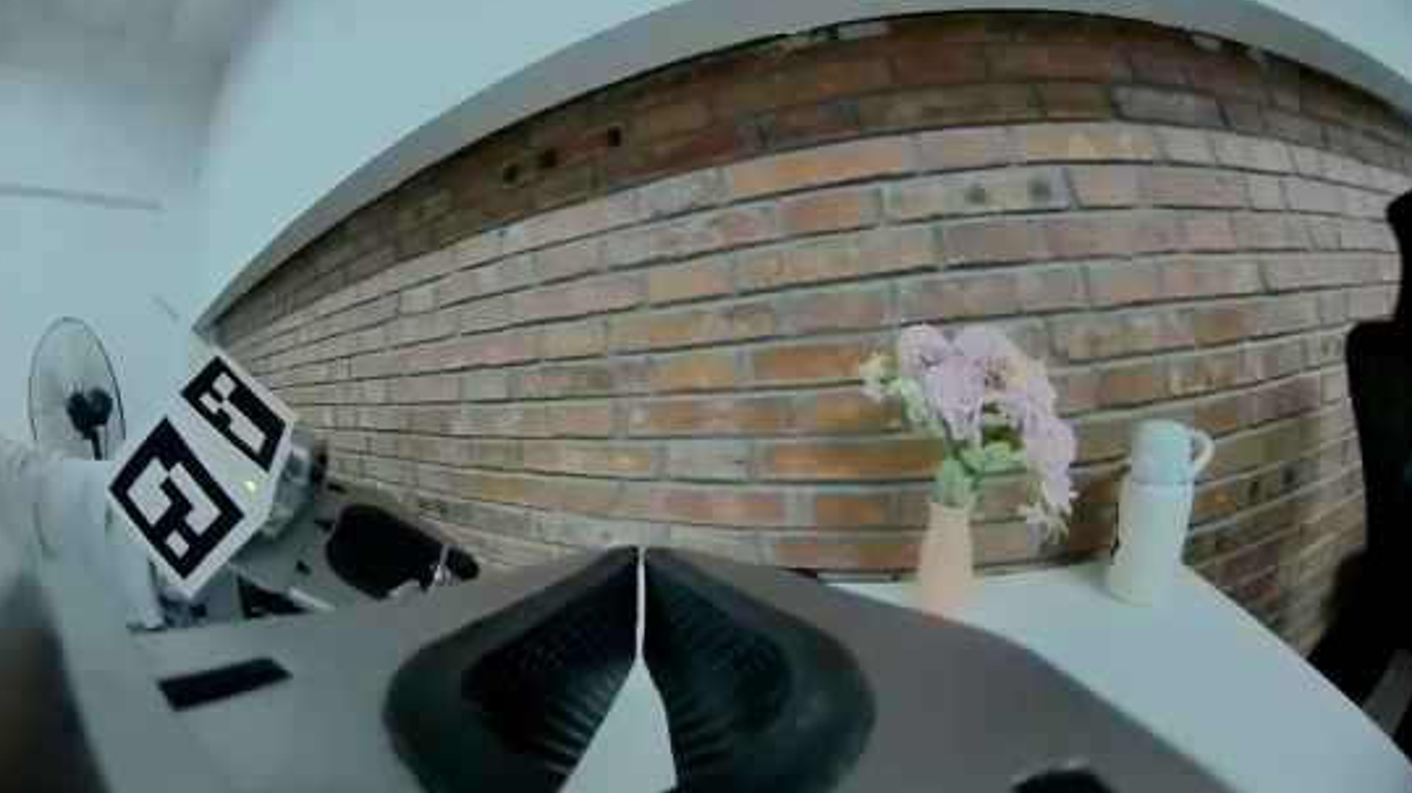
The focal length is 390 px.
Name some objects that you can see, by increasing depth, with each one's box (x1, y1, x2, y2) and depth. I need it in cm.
purple flower bouquet: [857, 325, 1077, 534]; 23.4 cm
pink vase: [914, 500, 972, 618]; 30.8 cm

